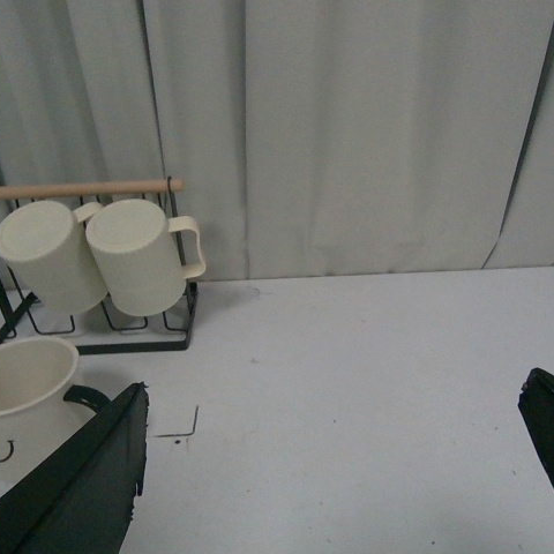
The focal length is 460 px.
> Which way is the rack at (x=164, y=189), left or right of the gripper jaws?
left
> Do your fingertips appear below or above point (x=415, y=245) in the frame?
below
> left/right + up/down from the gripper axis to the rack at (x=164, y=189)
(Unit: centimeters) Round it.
left by 13 cm and down by 9 cm
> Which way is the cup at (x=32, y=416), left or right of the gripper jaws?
left
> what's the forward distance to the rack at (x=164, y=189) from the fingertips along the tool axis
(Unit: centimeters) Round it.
approximately 39 cm
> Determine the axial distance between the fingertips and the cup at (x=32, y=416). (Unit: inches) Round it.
approximately 6 in
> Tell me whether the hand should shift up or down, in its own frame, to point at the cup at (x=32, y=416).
down
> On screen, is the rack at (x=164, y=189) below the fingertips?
no
